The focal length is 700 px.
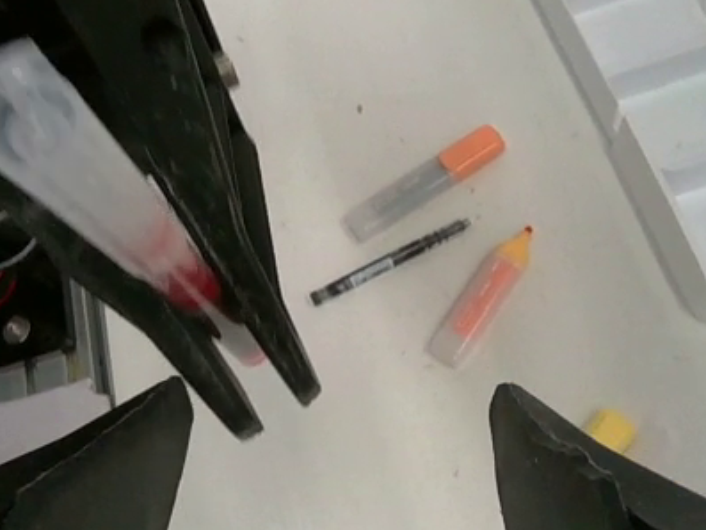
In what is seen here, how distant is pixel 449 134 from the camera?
1.621 feet

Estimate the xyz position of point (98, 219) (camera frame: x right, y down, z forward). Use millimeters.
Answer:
(-48, -8, 133)

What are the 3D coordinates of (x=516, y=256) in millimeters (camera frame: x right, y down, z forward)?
(103, -5, 439)

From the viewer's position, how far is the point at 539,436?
0.359 ft

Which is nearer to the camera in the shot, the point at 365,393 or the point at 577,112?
the point at 365,393

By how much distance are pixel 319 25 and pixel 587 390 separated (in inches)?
13.31

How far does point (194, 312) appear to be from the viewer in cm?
14.6

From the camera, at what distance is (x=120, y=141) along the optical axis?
141 mm

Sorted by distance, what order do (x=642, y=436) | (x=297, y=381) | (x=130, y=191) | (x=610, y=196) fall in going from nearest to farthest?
(x=130, y=191), (x=297, y=381), (x=642, y=436), (x=610, y=196)

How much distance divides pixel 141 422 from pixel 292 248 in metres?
0.36

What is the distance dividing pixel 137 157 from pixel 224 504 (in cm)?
32.2

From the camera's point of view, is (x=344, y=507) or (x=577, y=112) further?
(x=577, y=112)

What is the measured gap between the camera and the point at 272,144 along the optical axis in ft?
1.68

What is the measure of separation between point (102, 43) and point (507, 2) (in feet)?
1.51

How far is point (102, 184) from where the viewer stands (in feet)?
0.43

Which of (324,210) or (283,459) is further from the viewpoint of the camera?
(324,210)

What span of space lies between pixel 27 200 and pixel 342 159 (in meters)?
0.37

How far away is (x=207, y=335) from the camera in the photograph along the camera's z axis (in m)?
0.15

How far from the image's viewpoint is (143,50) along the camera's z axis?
0.431 feet

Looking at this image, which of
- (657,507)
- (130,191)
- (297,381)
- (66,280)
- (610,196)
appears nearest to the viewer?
(657,507)

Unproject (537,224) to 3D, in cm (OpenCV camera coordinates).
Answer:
(12.1, -2.6, 45.7)

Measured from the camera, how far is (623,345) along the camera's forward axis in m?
0.42

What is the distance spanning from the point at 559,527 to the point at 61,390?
429 mm
